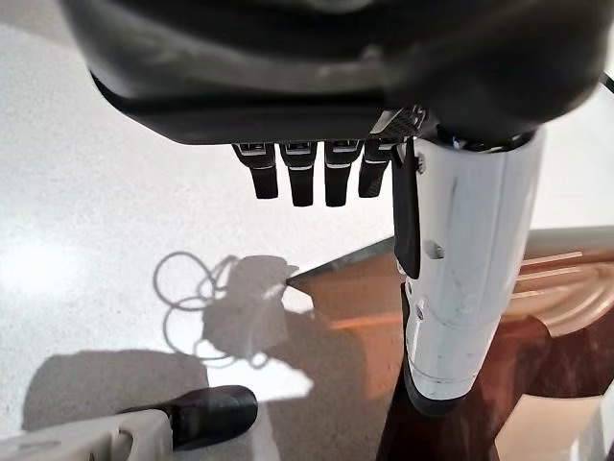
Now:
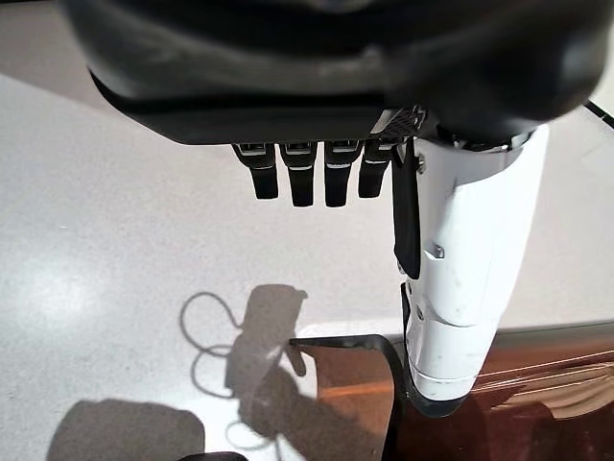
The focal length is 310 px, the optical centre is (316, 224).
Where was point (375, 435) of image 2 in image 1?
[373, 362]
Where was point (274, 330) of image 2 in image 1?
[269, 270]
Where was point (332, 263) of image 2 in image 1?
[324, 204]
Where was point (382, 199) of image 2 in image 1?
hidden
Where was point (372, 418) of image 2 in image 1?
[373, 347]
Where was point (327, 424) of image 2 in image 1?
[327, 355]
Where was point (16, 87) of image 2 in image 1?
out of view
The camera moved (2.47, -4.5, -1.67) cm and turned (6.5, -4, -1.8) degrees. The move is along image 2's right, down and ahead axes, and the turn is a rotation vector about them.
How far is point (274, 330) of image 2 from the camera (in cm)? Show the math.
Same point in image 1: (269, 270)
Lens distortion: small
Corrected for the turn = (269, 270) rotated by (-6.5, 4, 1.8) degrees = (288, 305)
Parallax in y = 305 − 330 = -25 px
Pixels from centre = 305 − 224 = 81 px
Depth = (focal length × move down − pixels from centre × move ahead) / parallax = (310 × (-4.5) − 81 × (-1.67)) / (-25) = (-1395 − (-135.27)) / (-25) = -1259.73 / (-25) = 50.4 cm
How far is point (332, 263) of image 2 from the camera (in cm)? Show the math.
Same point in image 1: (324, 204)
Lens distortion: small
Corrected for the turn = (324, 204) rotated by (-6.5, 4, 1.8) degrees = (346, 240)
Parallax in y = 240 − 263 = -23 px
Pixels from centre = 240 − 224 = 16 px
Depth = (focal length × move down − pixels from centre × move ahead) / parallax = (310 × (-4.5) − 16 × (-1.67)) / (-23) = (-1395 − (-26.72)) / (-23) = -1368.28 / (-23) = 59.5 cm
